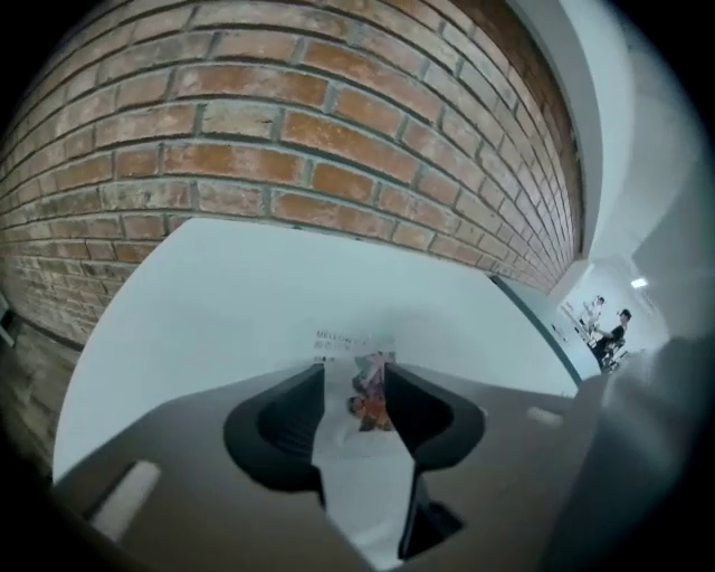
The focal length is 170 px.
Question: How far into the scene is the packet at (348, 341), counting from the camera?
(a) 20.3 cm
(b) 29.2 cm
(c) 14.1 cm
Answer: c

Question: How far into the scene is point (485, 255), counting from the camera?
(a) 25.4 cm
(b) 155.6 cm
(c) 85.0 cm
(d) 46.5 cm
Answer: d

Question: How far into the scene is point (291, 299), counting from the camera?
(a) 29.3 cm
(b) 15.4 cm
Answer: b

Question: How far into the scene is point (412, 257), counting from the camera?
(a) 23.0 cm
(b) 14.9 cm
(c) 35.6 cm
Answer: c

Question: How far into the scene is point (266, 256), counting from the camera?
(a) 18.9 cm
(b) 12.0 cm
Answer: a

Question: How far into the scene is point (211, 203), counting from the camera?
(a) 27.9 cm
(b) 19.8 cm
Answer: b

